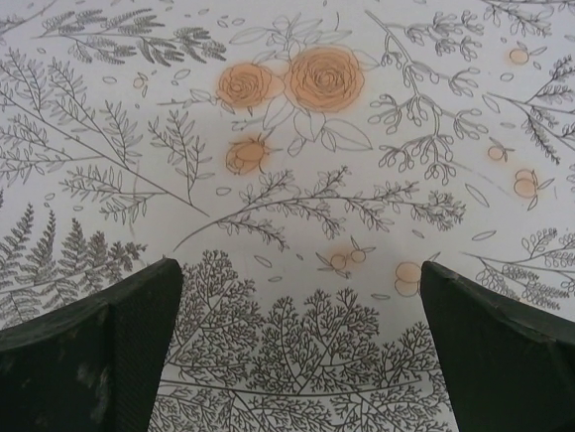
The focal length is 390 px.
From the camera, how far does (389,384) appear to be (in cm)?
15.5

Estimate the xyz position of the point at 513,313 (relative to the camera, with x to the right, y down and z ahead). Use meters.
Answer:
(0.053, 0.023, 0.088)

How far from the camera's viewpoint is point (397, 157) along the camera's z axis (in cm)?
18.2

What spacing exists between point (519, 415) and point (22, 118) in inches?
9.80

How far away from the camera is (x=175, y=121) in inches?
7.84

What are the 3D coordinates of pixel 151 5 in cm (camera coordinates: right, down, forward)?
(-7.8, -12.0, 22.3)

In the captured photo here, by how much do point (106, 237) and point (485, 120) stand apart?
0.619 feet

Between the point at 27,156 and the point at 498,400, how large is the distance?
228 millimetres

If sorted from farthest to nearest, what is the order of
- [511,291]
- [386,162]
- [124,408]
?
[386,162] → [511,291] → [124,408]

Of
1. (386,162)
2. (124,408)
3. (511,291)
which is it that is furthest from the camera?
(386,162)

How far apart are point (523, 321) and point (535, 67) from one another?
159 millimetres

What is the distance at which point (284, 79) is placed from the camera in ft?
0.656

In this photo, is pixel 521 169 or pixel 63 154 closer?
pixel 521 169

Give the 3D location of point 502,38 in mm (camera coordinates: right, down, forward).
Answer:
(109, -90, 194)

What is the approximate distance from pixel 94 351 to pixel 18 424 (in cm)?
2.3

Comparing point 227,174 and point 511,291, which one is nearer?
point 511,291

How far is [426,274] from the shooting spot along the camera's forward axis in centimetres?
13.7

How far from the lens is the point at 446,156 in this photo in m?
0.180

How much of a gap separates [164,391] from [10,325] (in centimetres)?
8.0

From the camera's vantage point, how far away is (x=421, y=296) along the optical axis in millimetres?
142

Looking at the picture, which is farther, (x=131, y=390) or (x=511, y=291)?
(x=511, y=291)

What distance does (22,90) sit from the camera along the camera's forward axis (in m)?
0.214

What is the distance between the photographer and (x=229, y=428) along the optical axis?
0.514ft
